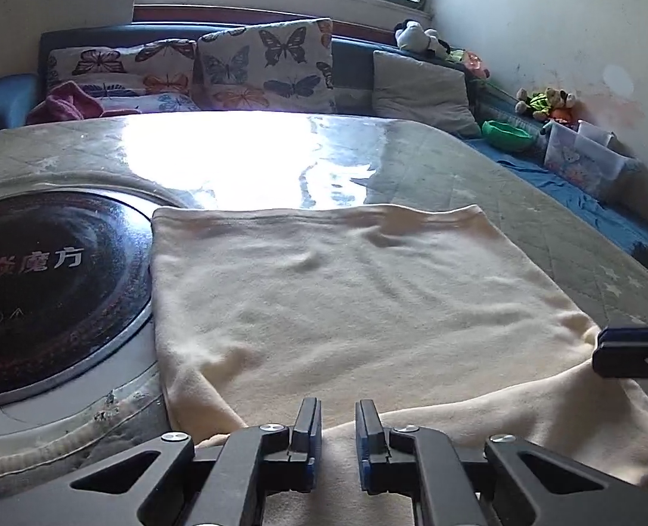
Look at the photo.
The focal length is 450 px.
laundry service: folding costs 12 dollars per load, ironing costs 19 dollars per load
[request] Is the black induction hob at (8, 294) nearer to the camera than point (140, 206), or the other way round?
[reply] black induction hob at (8, 294)
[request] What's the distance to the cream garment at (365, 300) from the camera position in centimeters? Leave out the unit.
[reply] 26
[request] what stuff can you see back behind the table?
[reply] cushions, a sofa, plush toys, a green bowl, a plastic bin
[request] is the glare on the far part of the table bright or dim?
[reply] bright
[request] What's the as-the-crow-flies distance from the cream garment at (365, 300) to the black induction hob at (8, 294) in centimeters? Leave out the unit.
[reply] 22
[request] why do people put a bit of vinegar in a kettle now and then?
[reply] it helps dissolve the limescale that builds up inside.
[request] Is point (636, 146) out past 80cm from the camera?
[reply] yep
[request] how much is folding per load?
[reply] folding is 12 dollars per load.
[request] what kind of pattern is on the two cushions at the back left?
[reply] they're printed with butterflies.
